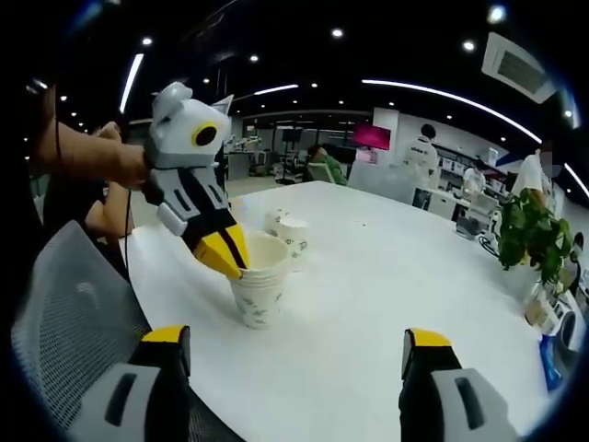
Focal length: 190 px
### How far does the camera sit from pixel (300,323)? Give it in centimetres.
about 24.6 cm

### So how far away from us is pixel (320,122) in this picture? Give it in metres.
about 4.728 m

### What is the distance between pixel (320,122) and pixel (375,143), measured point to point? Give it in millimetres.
about 2811 mm

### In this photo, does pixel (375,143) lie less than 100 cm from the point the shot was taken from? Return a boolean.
false

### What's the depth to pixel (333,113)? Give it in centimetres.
about 451.6 cm

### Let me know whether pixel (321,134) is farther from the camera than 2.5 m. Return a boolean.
true

